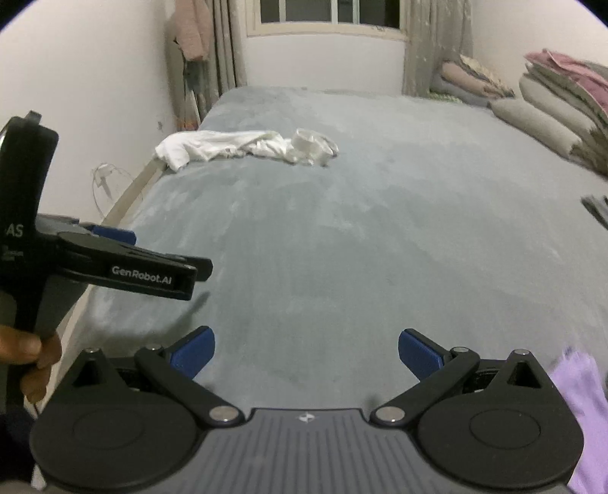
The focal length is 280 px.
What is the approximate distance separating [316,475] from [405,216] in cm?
34.3

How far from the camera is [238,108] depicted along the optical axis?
2.944 ft

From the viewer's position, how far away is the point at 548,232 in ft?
1.080

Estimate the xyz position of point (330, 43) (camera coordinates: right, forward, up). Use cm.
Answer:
(21.5, 189.9, 189.4)

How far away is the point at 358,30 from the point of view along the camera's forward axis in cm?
183.4

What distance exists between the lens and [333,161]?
18.58 inches

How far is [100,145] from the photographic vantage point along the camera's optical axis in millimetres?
1018

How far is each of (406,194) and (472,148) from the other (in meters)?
0.414

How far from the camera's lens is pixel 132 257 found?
0.144m

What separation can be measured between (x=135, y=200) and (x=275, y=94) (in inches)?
37.43

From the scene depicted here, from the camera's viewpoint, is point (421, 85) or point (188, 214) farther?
point (421, 85)

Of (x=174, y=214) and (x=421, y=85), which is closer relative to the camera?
(x=174, y=214)

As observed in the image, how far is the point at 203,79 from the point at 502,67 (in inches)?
100.87

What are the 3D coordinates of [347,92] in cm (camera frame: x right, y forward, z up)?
(20.4, 118.6, 83.1)

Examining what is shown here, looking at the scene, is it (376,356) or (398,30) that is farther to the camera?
(398,30)

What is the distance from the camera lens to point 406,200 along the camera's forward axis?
37.3cm

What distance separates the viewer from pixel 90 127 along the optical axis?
91.6cm
